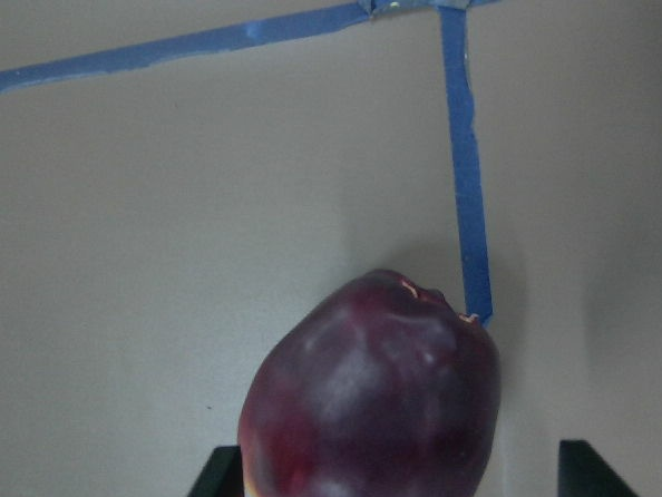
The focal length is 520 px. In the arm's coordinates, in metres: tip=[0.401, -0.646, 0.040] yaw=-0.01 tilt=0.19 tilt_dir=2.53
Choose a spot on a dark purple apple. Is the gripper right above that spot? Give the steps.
Dark purple apple: at (368, 424)
Where the gripper would land: (397, 454)
Gap right in the picture ≈ -0.007 m
Gap up in the picture ≈ 0.013 m
Picture right, in the arm's axes = (cos(yaw), sin(yaw)) = (cos(-0.01), sin(-0.01)) = (1.000, -0.010)
Picture up, in the arm's axes = (-sin(yaw), cos(yaw)) = (0.010, 1.000)
Move = gap right × picture right + gap up × picture up = -0.007 × (1.000, -0.010) + 0.013 × (0.010, 1.000) = (-0.007, 0.013) m
New position = tip + move = (0.401, -0.646) + (-0.007, 0.013) = (0.394, -0.633) m
Distance to move = √((-0.007)² + 0.013²) = 0.015 m
Lined up (within 0.02 m)? 0.015 < 0.02, so yes
